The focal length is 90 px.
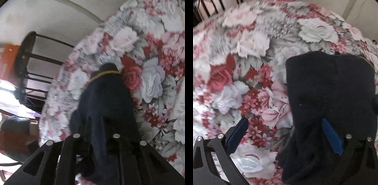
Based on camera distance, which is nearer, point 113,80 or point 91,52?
point 113,80

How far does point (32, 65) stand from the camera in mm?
748

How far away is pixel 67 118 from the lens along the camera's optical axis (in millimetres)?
294

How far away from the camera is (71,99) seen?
30.7cm

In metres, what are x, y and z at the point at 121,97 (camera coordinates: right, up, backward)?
(0.046, -0.008, -0.134)

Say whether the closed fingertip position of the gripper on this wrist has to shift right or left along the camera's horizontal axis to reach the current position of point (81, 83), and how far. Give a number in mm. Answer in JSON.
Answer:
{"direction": "left", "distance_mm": 42}

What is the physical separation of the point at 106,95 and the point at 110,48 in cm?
11.8

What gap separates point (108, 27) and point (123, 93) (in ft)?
0.65

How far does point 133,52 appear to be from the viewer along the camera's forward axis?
0.470ft

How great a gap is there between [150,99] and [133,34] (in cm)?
12.6

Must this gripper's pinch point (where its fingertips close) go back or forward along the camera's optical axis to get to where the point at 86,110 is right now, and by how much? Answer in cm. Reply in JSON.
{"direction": "forward", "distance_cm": 4.6}

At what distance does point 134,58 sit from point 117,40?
0.06m

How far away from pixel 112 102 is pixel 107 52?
12.4cm

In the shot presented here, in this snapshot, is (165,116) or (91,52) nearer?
(165,116)

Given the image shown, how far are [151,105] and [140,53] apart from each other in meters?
0.10

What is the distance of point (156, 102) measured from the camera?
10.6cm

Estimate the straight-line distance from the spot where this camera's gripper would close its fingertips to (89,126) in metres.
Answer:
0.04

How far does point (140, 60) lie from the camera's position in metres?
0.14

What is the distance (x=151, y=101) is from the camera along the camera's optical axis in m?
0.11

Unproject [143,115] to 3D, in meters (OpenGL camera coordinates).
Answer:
(0.083, -0.038, -0.122)

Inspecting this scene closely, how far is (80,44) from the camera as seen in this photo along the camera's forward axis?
292 millimetres

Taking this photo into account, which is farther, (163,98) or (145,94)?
(145,94)

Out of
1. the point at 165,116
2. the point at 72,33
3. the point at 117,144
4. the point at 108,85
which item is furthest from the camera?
the point at 72,33

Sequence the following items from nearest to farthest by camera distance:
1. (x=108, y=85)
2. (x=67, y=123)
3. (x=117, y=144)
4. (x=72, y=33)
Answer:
(x=117, y=144), (x=108, y=85), (x=67, y=123), (x=72, y=33)

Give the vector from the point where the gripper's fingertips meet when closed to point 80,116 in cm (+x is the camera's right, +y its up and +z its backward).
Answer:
(-3.4, -1.1, -6.3)

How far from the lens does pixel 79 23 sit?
512mm

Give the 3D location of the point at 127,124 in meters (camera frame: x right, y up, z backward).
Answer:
(0.052, -0.047, -0.114)
